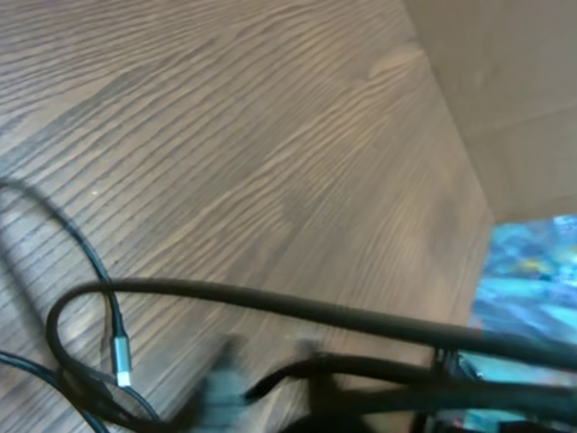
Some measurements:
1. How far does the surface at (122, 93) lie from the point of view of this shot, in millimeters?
288 millimeters, roughly.
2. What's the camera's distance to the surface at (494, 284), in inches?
Approximately 38.6 inches.
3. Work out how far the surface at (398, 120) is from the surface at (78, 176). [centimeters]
About 48.9 centimeters.
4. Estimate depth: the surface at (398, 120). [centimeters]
Close to 61.2 centimeters.
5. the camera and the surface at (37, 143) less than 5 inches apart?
no
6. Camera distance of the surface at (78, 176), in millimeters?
Roughly 255 millimeters.
